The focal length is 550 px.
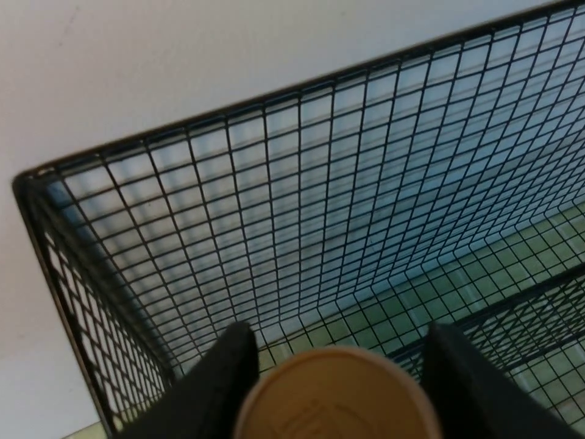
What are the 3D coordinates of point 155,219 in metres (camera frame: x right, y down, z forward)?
(-0.051, 0.000, 0.211)

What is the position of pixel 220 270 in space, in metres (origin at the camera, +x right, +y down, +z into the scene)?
(-0.035, 0.025, 0.271)

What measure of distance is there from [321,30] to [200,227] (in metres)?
0.098

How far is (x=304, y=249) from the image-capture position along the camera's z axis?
291 mm

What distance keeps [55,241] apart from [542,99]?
0.232 meters

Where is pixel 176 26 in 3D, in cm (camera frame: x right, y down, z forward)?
(-3.2, -5.3, 15.6)

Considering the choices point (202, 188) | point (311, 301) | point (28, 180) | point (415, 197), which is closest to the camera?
point (28, 180)

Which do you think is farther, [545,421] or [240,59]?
[240,59]

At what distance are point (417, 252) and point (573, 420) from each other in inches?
6.17

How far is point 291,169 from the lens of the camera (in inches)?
8.97

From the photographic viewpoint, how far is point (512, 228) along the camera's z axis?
43.8cm

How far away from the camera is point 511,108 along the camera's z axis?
0.268 metres

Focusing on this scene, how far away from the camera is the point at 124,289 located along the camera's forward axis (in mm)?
244

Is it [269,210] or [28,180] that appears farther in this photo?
[269,210]

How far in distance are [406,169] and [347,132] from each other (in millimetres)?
59

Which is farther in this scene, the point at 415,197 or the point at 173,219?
the point at 415,197

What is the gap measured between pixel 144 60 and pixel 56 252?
71 millimetres

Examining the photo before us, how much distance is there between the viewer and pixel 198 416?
0.080m

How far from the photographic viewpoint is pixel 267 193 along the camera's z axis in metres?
0.235

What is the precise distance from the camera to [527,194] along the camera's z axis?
379mm

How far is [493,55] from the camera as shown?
0.738 ft

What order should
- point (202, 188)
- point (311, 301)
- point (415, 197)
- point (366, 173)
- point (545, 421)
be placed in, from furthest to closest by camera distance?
point (311, 301)
point (415, 197)
point (366, 173)
point (202, 188)
point (545, 421)

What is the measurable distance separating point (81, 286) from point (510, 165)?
0.248m
